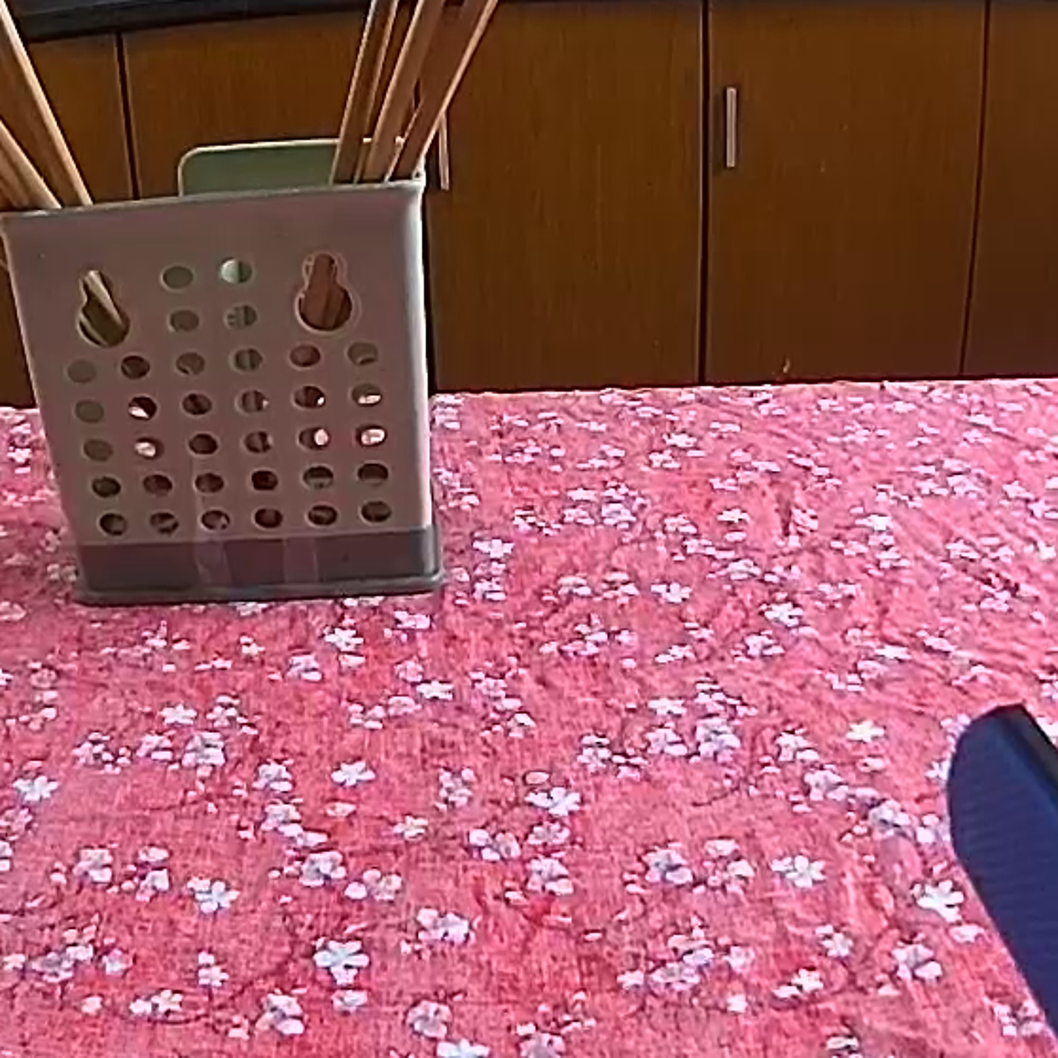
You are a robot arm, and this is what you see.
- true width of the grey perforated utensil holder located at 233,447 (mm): 125
